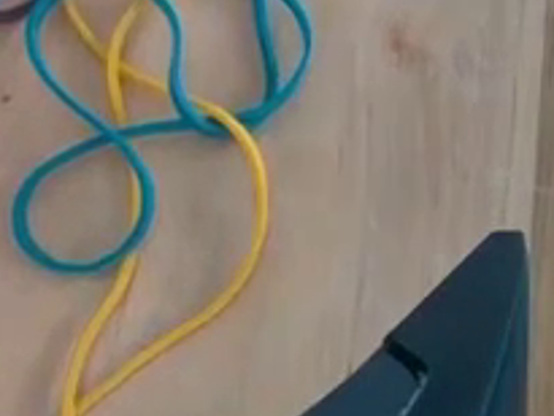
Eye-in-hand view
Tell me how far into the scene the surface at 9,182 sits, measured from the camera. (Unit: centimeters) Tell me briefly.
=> Around 18.6 cm.
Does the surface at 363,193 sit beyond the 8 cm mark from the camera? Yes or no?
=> Yes
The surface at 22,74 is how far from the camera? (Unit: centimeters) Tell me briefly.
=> 19.1 cm from the camera.
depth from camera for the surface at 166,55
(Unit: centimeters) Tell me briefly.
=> 19.4 cm.
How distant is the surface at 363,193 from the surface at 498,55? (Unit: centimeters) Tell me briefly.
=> It comes to 4.6 cm.
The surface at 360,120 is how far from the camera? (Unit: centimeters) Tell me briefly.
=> Around 19.2 cm.
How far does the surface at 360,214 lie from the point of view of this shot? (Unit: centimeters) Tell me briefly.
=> 18.6 cm.
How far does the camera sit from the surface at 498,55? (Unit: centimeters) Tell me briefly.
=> Roughly 19.7 cm from the viewpoint.
